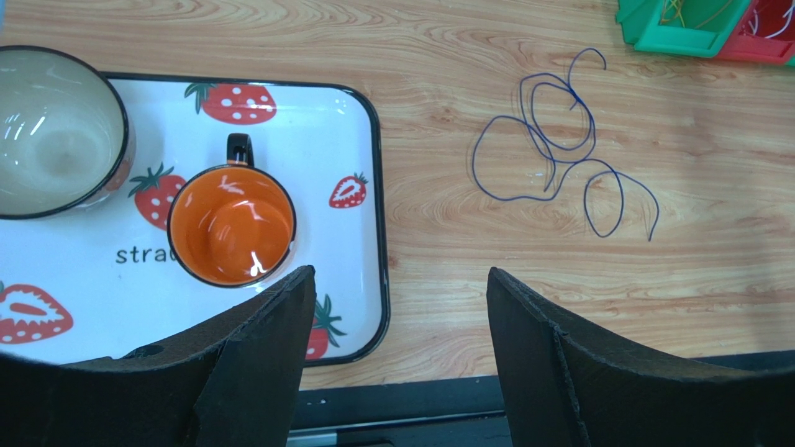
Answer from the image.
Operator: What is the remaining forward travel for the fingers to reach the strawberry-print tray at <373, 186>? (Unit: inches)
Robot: 8.1 in
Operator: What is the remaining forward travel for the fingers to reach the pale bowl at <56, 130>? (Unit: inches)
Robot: 7.5 in
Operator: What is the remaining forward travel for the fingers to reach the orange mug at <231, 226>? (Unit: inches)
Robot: 5.9 in
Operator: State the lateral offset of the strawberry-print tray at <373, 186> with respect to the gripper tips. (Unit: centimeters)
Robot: Left 3.1 cm
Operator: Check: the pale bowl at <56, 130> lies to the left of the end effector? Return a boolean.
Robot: True
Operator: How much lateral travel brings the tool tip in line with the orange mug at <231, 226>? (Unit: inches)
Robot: Left 6.1 in
